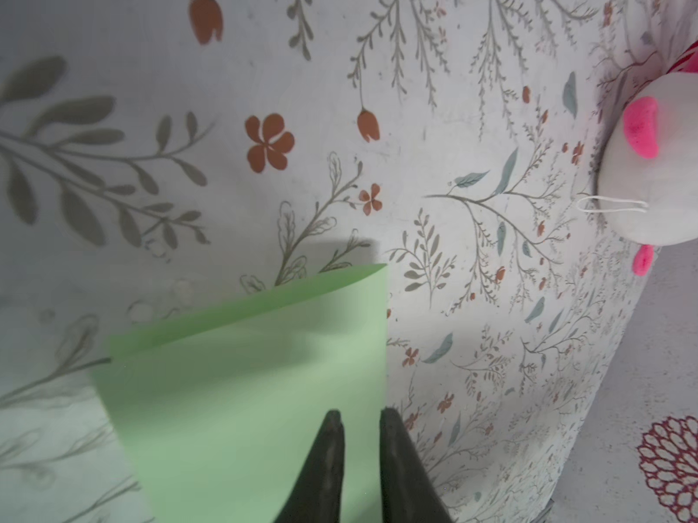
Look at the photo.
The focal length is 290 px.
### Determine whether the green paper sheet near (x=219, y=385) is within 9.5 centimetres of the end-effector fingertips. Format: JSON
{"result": true}

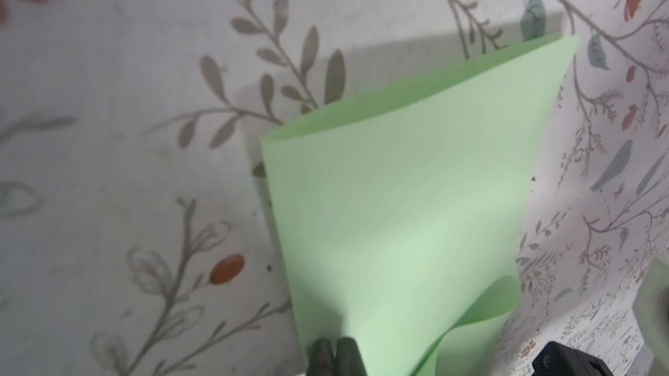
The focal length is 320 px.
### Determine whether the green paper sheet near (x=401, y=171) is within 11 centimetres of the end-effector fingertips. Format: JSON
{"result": true}

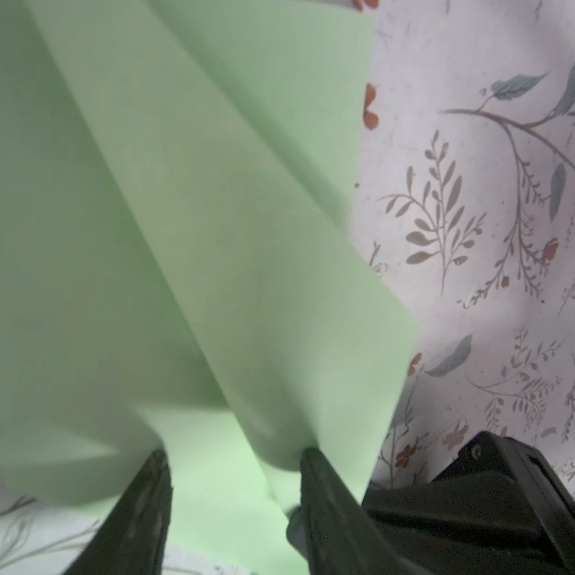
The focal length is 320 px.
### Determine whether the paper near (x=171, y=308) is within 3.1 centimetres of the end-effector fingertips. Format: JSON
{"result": false}

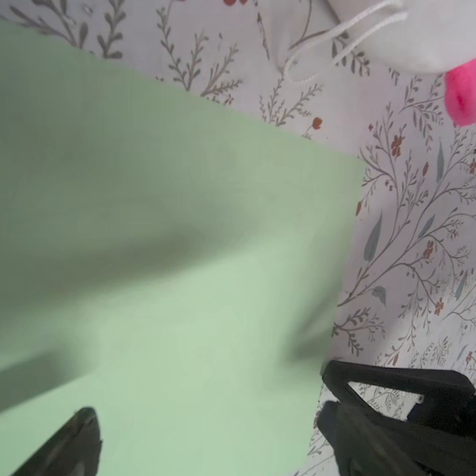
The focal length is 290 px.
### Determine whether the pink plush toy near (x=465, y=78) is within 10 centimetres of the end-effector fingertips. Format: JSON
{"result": false}

